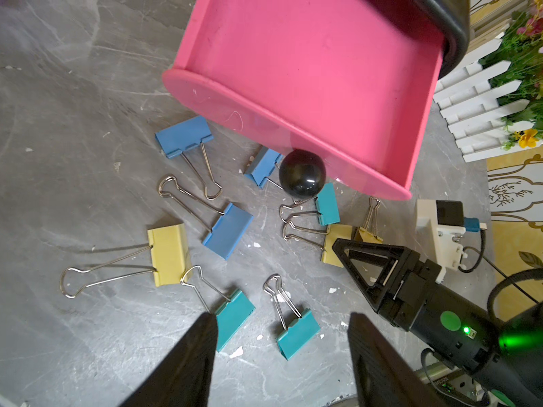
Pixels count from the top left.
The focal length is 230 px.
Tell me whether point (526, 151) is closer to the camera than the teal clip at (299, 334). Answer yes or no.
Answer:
no
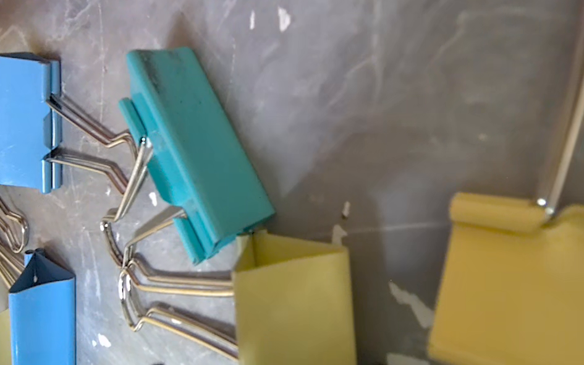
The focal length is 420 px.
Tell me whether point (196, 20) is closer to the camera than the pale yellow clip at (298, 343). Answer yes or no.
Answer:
no
